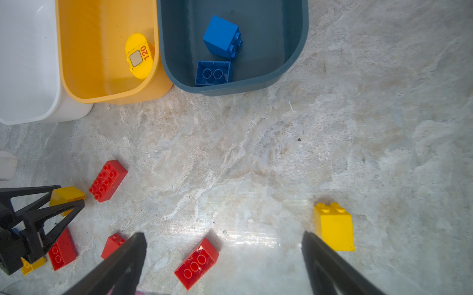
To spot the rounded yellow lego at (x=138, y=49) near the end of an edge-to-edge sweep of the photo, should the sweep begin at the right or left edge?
right

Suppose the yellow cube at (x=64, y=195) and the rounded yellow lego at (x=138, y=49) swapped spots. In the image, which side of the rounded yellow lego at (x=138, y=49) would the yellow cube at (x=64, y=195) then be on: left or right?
right

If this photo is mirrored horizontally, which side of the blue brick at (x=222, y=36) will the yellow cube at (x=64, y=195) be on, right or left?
right

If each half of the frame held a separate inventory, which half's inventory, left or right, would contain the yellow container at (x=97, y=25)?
left

